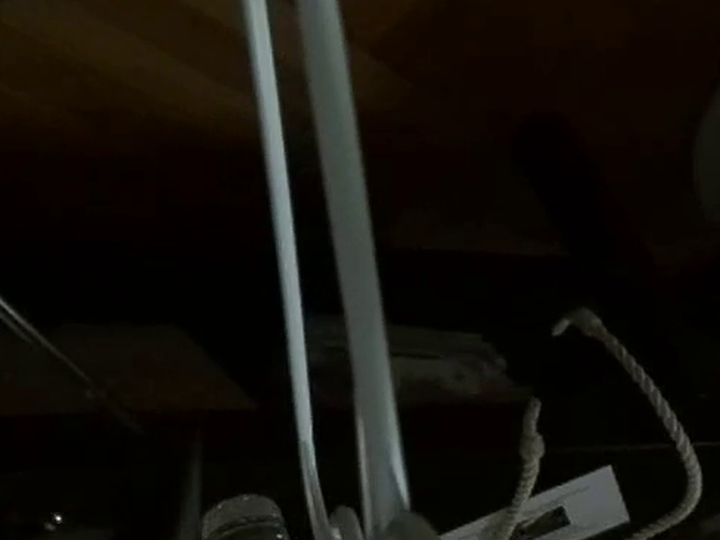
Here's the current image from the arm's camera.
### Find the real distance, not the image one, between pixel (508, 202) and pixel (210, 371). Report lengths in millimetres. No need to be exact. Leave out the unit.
497

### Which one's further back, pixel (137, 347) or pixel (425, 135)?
pixel (425, 135)

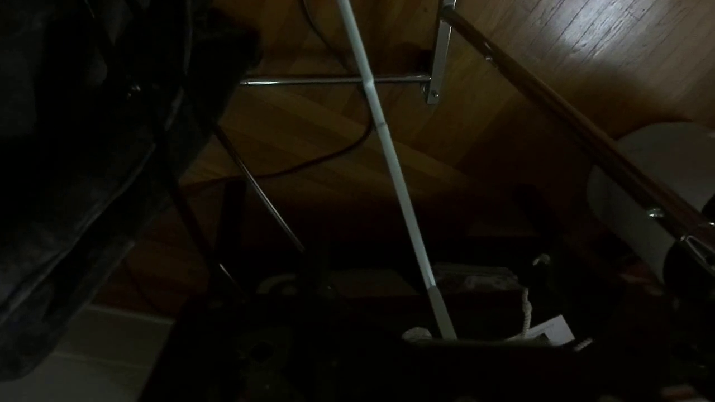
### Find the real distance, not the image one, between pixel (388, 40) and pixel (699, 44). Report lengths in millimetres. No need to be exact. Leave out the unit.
802

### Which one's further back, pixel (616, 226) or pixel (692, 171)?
pixel (616, 226)

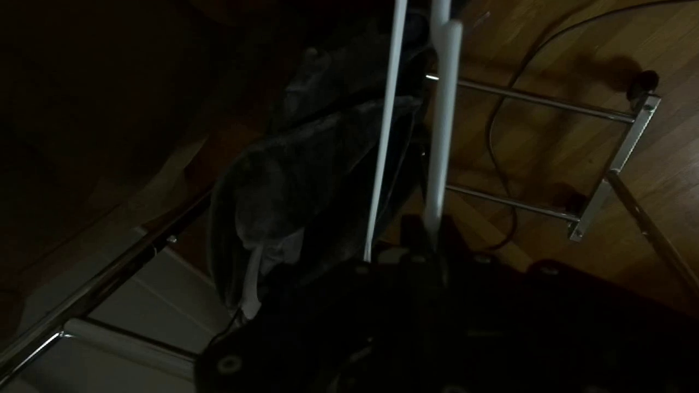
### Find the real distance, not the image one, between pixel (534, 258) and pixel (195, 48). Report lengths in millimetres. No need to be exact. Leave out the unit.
1019

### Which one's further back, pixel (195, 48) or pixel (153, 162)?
pixel (153, 162)

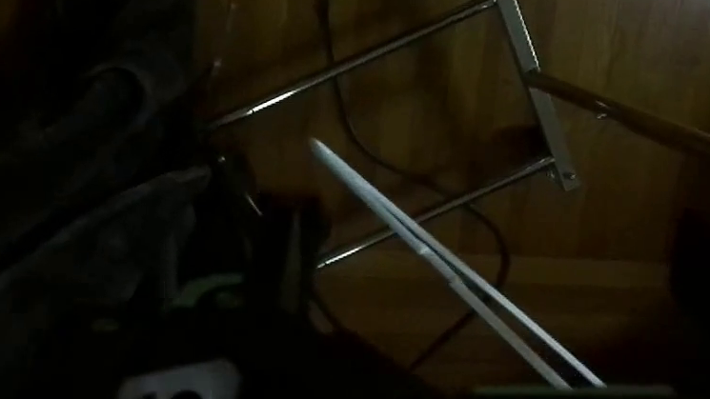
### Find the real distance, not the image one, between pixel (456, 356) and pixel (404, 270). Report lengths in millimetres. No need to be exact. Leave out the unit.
186

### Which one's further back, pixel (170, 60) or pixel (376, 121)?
pixel (376, 121)

